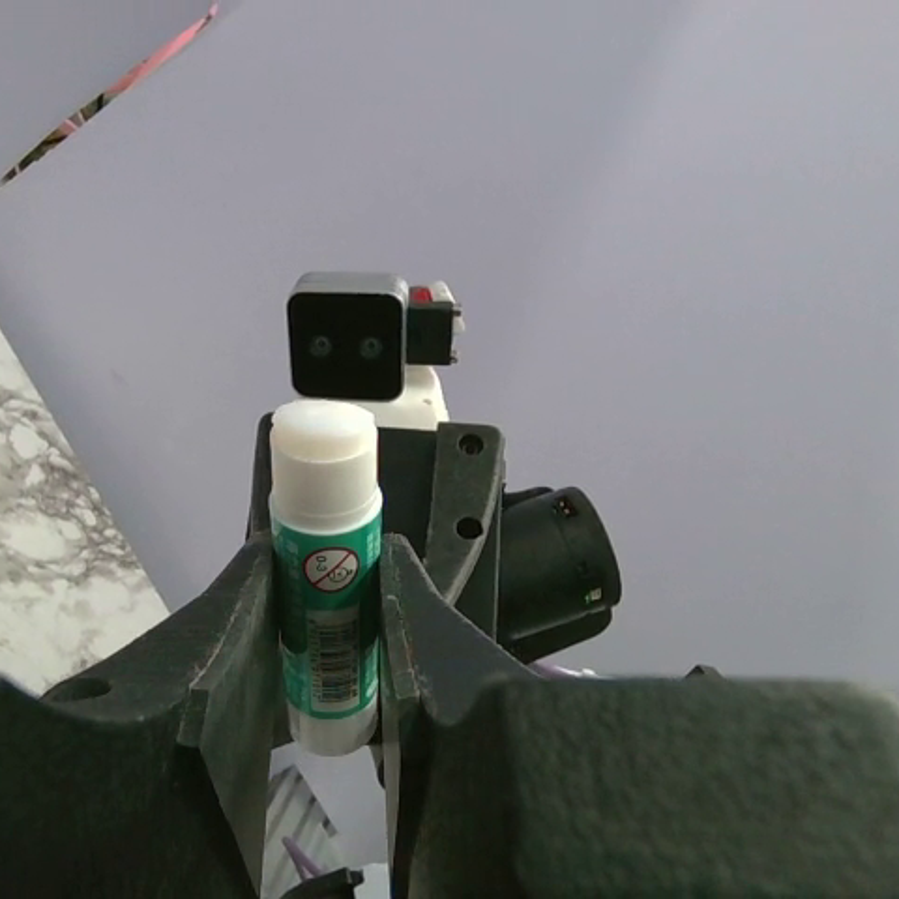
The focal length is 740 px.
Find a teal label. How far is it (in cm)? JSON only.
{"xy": [326, 572], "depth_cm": 12.2}
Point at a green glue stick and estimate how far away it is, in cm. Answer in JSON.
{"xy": [326, 497], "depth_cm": 11.8}
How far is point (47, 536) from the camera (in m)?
0.687
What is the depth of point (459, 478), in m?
0.224
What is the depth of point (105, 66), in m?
0.798
